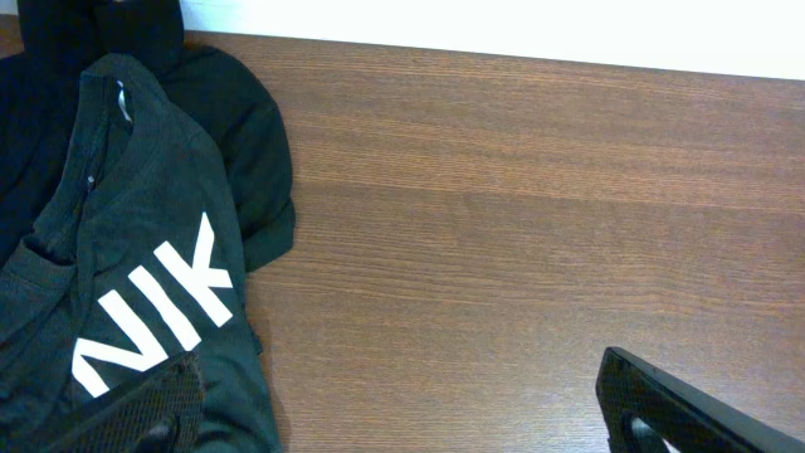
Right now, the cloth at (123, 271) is 33.8 centimetres from the gripper tips.
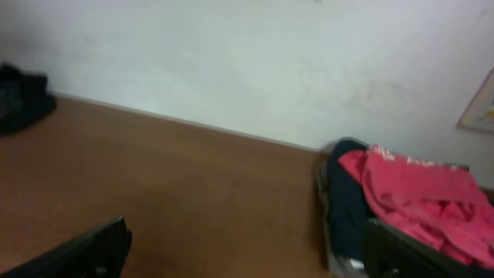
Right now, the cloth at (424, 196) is 39.9 centimetres from the gripper tips.
